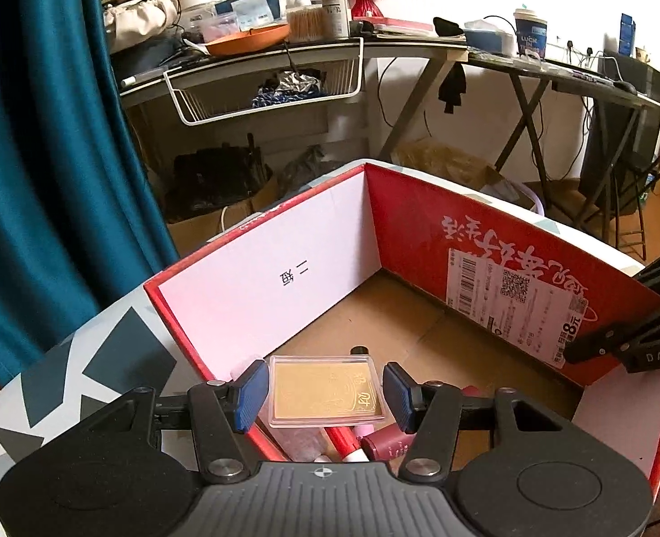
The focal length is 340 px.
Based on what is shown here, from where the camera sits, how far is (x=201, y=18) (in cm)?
61.6

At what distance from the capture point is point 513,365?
0.872ft

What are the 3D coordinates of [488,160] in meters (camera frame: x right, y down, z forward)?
(0.716, -0.497, 1.352)

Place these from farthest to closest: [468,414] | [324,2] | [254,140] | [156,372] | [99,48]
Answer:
1. [254,140]
2. [324,2]
3. [99,48]
4. [156,372]
5. [468,414]

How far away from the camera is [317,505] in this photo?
47 millimetres

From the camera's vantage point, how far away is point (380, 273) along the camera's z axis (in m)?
0.373

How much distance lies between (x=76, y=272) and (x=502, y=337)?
0.524 metres

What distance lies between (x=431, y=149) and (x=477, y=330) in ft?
3.381

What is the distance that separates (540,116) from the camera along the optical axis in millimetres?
1231

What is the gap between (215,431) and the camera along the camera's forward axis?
0.228 feet

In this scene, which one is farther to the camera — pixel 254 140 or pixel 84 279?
pixel 254 140

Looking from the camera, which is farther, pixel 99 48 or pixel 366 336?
pixel 99 48

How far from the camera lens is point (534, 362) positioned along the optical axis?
10.37 inches

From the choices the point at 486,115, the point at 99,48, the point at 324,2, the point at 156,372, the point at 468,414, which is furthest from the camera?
the point at 486,115

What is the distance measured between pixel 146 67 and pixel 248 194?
456 millimetres

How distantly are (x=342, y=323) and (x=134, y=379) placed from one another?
228mm

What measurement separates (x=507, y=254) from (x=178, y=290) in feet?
0.824

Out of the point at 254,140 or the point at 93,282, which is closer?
the point at 93,282

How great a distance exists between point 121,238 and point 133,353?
0.196m

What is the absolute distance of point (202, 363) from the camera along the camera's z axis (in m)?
0.155

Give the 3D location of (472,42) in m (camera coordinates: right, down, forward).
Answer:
(0.358, -0.579, 0.655)

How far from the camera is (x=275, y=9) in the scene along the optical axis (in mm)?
666

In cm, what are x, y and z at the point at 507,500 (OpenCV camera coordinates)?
(3.2, 4.1, 4.3)
